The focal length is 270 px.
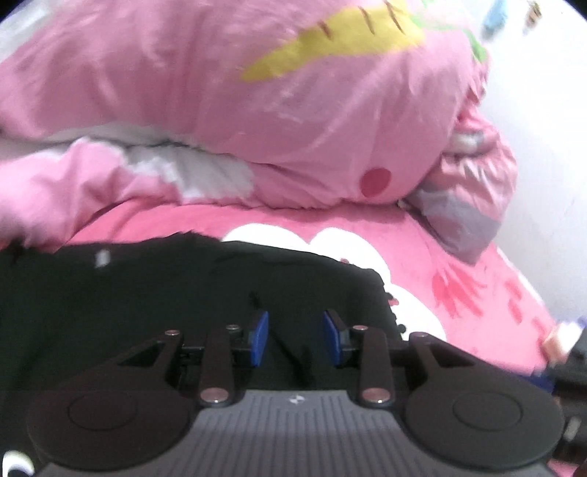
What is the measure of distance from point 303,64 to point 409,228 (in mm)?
292

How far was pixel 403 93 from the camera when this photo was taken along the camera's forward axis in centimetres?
22.4

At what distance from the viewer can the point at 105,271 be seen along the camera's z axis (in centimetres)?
17.6

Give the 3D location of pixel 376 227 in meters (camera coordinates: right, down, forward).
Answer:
(0.113, -0.030, 0.362)

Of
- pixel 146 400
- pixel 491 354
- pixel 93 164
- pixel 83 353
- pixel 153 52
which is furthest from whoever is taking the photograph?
pixel 491 354

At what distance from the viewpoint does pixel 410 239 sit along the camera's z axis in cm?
37.1

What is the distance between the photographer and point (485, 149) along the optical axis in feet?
1.05

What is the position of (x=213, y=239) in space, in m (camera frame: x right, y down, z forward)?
(-0.074, -0.010, 0.243)

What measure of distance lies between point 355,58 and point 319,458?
26.2 cm

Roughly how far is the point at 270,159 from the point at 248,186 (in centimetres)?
4.3

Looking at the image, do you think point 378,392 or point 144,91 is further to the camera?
point 144,91

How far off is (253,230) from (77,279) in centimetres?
17.5

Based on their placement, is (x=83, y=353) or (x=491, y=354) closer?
(x=83, y=353)

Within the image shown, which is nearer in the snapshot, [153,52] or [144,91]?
[153,52]

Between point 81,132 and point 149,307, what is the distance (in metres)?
0.17

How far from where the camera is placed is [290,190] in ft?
0.97

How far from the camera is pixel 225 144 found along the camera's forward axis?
0.25 meters

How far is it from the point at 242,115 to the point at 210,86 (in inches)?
1.59

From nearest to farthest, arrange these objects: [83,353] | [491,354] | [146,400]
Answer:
[146,400] < [83,353] < [491,354]

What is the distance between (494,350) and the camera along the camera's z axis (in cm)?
24.6

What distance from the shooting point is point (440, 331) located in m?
0.25

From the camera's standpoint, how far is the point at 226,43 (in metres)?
0.17

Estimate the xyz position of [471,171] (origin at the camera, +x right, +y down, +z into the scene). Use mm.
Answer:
(261, -115, 330)
